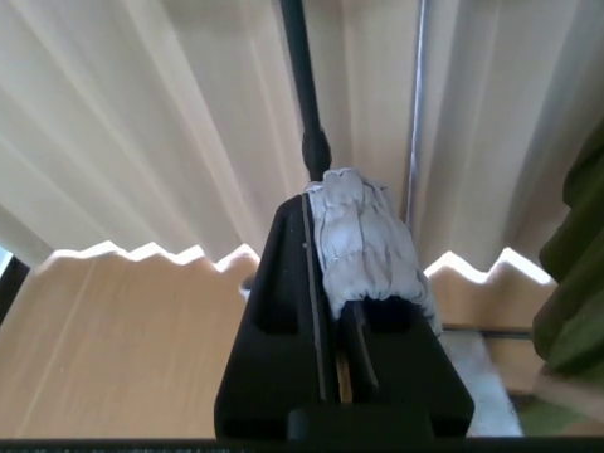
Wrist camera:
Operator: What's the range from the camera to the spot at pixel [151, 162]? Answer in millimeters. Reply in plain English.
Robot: Judging by eye, the spot at pixel [151, 162] is 992 mm from the camera.
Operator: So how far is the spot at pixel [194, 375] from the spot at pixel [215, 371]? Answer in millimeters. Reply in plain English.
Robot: Measured in 3D, the distance from the spot at pixel [194, 375] to the spot at pixel [215, 371] is 68 mm.
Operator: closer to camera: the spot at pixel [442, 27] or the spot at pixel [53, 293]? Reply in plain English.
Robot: Of the spot at pixel [442, 27] and the spot at pixel [53, 293], the shallower in depth is the spot at pixel [442, 27].
